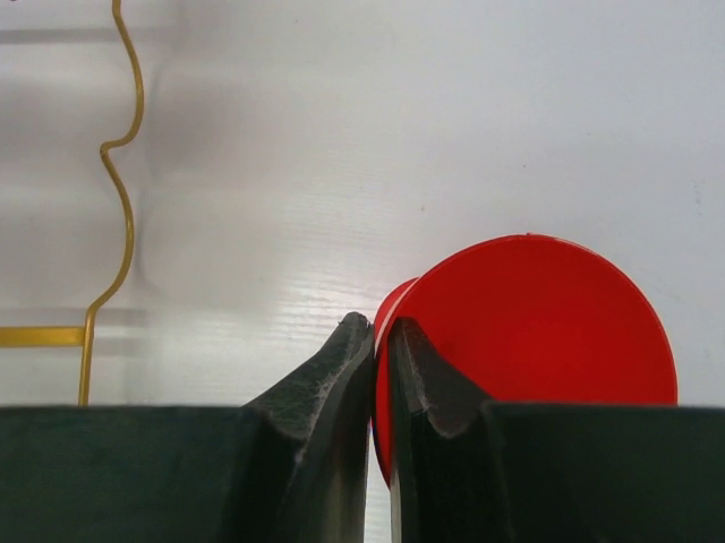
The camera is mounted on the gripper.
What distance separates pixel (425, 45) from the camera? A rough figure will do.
0.36 metres or so.
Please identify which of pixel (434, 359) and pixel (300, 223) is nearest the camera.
The closer one is pixel (434, 359).
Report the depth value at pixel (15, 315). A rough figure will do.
Approximately 0.34 metres.
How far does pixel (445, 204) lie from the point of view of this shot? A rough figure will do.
The depth is 0.34 metres.
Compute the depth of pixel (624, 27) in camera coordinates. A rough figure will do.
Depth: 0.35 metres.
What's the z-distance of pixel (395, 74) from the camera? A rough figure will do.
It's roughly 0.36 metres from the lens.
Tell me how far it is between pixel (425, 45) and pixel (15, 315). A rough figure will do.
roughly 0.35 metres
